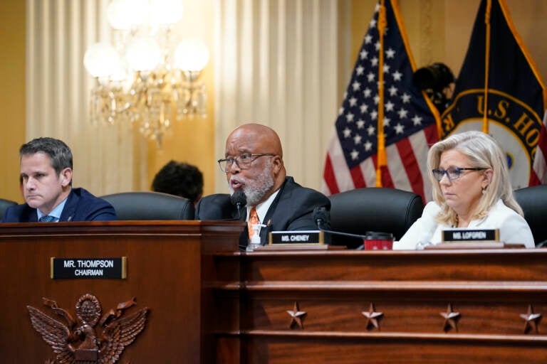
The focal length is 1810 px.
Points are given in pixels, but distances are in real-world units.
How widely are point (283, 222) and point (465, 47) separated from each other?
15.5ft

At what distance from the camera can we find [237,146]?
797cm

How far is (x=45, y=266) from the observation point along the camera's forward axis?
546 centimetres

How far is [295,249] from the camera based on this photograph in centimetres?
520

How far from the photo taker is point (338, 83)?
503 inches

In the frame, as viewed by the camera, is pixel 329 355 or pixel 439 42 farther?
pixel 439 42

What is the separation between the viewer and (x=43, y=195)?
7.62 m

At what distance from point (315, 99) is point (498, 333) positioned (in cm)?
799

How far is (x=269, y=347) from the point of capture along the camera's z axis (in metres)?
5.18

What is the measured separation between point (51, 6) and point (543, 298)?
385 inches

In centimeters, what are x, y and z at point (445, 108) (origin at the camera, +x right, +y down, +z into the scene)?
(112, -48, 1180)

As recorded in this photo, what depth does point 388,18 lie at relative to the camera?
1205 cm

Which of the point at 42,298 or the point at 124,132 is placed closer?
the point at 42,298

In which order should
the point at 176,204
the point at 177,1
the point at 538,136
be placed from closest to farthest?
the point at 176,204, the point at 538,136, the point at 177,1

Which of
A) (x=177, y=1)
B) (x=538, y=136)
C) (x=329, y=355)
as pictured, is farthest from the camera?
(x=177, y=1)

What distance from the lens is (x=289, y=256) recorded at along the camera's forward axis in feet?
17.0

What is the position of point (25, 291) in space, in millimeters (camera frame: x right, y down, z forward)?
(-756, 334, 5516)

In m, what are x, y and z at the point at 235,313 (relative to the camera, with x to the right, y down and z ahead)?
(-0.11, 0.38, 5.25)

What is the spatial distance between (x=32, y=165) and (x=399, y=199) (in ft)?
5.17

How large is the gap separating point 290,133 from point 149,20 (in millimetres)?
1283

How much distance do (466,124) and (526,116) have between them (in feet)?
1.34

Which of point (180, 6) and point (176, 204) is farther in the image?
point (180, 6)

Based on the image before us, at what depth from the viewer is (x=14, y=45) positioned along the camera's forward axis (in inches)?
573
